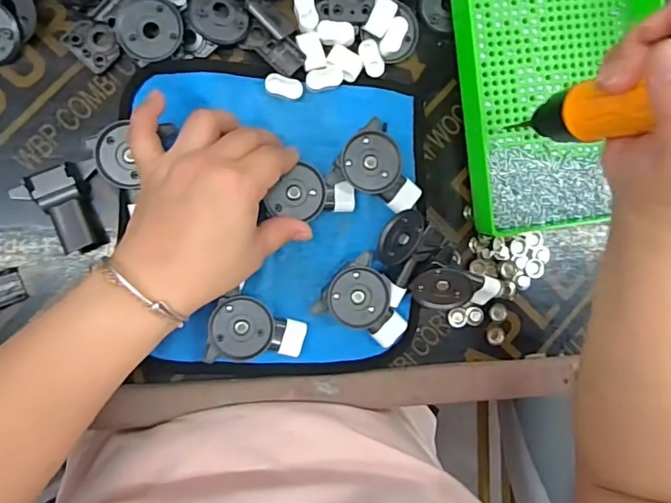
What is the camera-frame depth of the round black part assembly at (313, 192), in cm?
35.6
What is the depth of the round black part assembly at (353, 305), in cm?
36.7
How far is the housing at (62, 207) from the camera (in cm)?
34.2
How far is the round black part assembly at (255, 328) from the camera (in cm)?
35.2
